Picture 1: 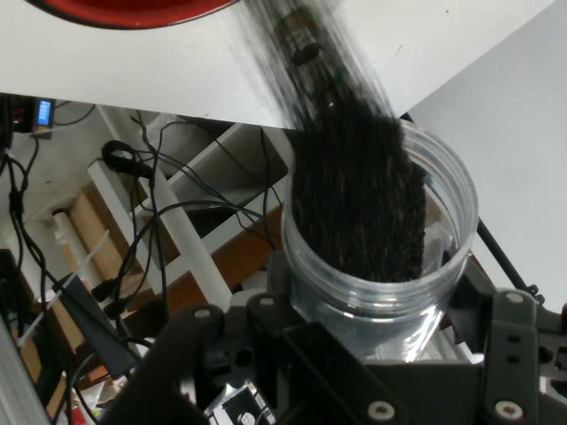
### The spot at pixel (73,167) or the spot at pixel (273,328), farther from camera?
The spot at pixel (73,167) is further.

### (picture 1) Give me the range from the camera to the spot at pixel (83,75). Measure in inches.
Maybe 13 in.

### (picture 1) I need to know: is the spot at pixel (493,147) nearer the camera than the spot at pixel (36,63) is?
No.

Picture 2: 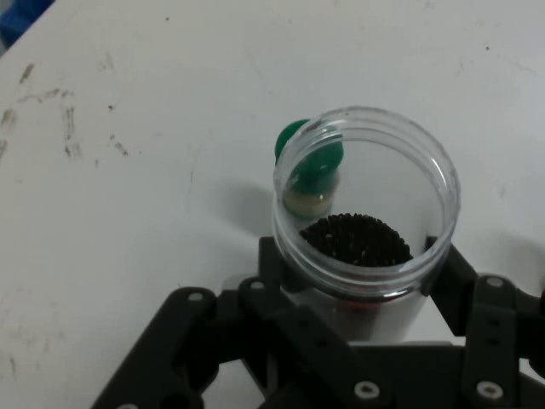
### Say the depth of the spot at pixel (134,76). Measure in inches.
Maybe 17 in.

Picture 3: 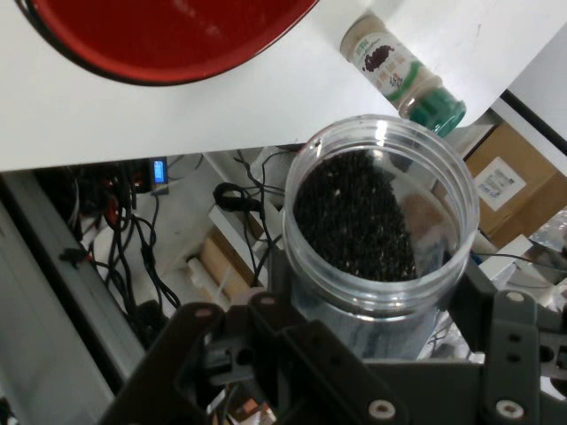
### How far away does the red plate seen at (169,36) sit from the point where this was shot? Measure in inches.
Depth: 9 in.

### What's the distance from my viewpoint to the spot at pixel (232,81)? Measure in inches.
Somewhere near 14 in.

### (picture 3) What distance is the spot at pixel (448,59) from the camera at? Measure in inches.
About 23 in from the camera.

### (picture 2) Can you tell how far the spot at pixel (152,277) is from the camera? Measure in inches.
About 14 in from the camera.

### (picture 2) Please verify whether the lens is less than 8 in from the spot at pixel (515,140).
No.

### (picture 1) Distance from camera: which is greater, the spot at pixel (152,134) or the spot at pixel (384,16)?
Probably the spot at pixel (152,134).

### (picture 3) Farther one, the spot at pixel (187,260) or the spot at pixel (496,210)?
The spot at pixel (187,260) is further.

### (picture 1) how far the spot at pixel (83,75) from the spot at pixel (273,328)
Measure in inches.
Around 10 in.

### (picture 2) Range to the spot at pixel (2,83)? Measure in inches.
17 in or so.

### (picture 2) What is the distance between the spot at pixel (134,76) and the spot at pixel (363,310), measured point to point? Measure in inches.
About 13 in.

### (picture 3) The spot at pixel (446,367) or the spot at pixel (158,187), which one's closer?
The spot at pixel (446,367).

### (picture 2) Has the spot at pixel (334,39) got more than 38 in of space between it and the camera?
No.

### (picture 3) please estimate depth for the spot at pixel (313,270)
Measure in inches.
Approximately 6 in.

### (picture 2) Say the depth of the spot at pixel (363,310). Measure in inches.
Maybe 7 in.

